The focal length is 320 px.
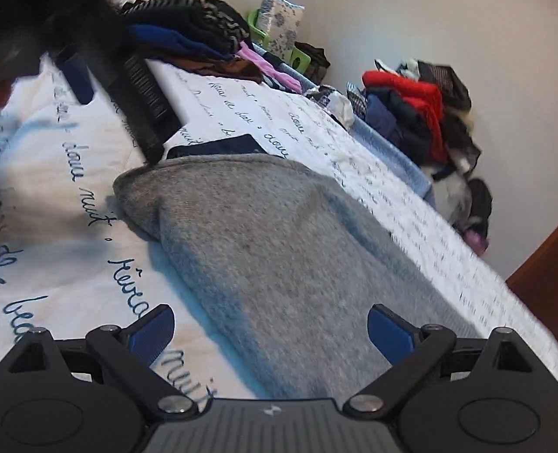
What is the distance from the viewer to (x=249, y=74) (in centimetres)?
60.1

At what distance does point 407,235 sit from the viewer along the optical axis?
45.1cm

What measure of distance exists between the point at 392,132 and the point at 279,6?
128.1cm

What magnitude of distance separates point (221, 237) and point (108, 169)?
10.5 cm

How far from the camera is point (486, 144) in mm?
1988

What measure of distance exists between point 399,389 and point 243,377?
11.5cm

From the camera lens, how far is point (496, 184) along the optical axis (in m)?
1.986

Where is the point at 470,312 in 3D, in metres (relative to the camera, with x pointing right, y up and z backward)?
(0.265, -0.117, -0.382)

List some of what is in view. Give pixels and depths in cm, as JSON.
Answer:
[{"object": "grey sweater", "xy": [275, 246], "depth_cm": 23.2}]

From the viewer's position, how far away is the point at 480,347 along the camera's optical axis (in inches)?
3.10

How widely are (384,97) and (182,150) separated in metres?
1.764

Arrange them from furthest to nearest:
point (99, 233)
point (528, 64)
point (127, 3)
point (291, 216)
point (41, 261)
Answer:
point (528, 64)
point (127, 3)
point (291, 216)
point (99, 233)
point (41, 261)

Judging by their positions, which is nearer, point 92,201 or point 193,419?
point 193,419

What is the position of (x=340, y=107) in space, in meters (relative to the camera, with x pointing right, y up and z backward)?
(0.204, 0.390, -1.009)

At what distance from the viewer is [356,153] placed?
0.660 meters

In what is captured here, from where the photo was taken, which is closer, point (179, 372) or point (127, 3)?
point (179, 372)

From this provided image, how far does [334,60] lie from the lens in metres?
2.610

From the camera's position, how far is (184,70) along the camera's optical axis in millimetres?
476
